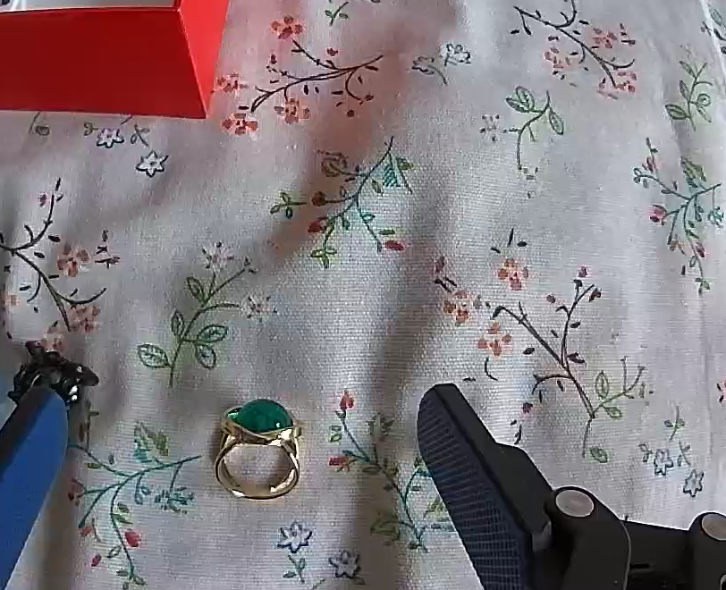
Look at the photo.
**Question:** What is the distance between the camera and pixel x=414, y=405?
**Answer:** 15.8 cm

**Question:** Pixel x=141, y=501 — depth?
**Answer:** 14.5 cm

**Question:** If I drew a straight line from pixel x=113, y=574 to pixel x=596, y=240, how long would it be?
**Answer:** 18.2 cm

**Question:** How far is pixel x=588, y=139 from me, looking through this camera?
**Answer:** 17.8 cm

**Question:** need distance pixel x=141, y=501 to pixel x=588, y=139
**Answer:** 18.6 cm

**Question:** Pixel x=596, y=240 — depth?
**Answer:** 17.1 cm

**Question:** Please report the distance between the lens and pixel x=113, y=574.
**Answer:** 13.6 cm

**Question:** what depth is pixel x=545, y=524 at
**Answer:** 7.6 cm

